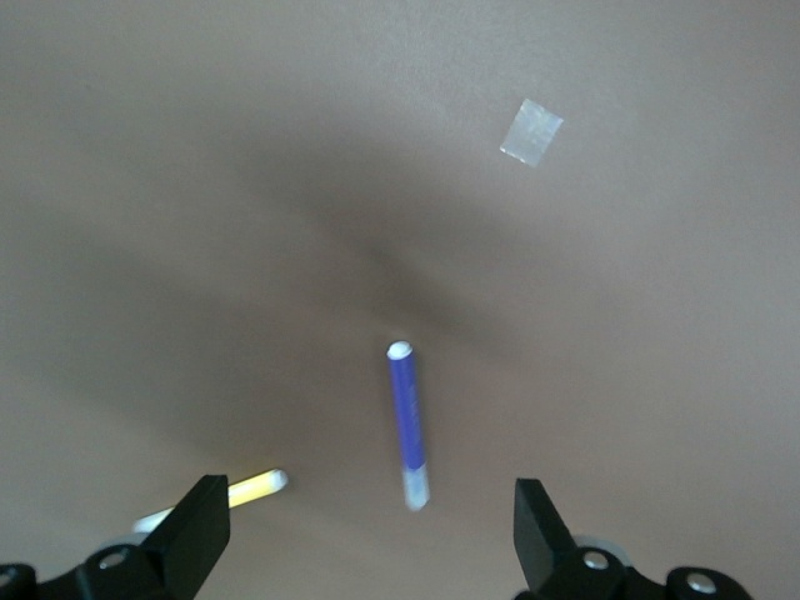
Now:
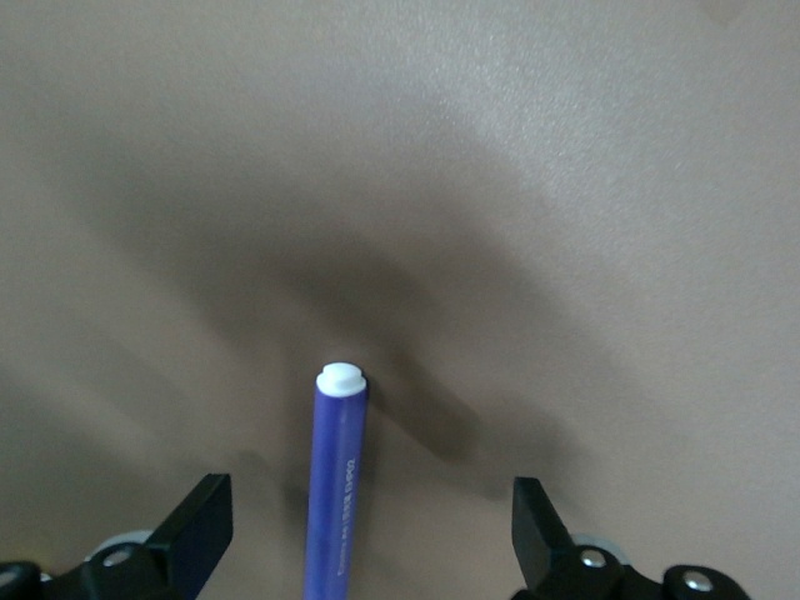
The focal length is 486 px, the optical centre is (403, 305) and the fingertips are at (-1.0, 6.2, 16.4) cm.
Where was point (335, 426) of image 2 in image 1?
[400, 373]
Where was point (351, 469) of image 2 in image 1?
[413, 390]
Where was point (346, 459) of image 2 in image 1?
[410, 382]
